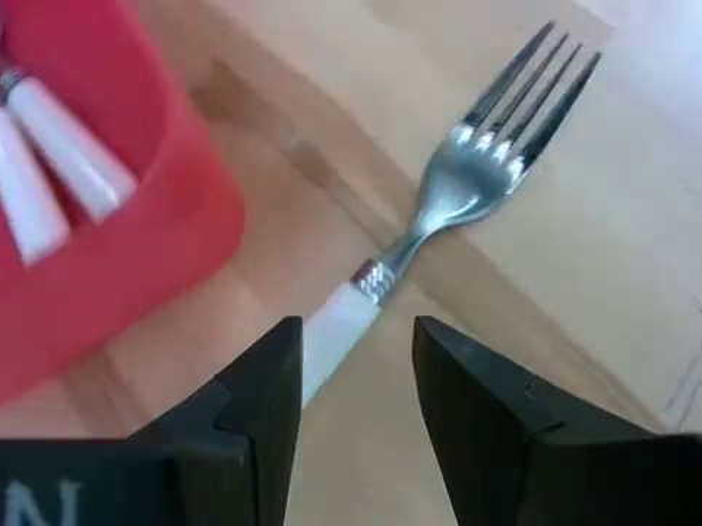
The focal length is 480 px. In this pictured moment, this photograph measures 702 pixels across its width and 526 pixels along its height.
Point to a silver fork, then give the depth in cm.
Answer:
(465,174), 13.8 cm

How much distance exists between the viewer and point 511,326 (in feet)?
0.428

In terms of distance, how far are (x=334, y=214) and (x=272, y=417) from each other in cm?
8.1

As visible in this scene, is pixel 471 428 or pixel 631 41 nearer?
pixel 471 428

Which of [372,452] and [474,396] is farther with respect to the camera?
[372,452]

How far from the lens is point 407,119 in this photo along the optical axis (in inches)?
5.71

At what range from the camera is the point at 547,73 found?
14.3 centimetres

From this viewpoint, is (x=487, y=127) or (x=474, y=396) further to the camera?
(x=487, y=127)

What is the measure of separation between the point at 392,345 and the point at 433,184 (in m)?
0.047

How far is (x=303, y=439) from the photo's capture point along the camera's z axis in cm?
13.0

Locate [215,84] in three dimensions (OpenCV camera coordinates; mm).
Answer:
(-45, -60, 155)

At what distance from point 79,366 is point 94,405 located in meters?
0.013

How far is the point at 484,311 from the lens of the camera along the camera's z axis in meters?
0.132

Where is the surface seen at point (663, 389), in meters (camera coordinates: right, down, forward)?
(0.078, 0.032, 0.123)

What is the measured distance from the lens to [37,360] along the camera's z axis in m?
0.124

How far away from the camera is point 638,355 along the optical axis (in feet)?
0.412

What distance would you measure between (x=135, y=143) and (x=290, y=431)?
109mm

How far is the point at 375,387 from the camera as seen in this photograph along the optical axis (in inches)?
5.15
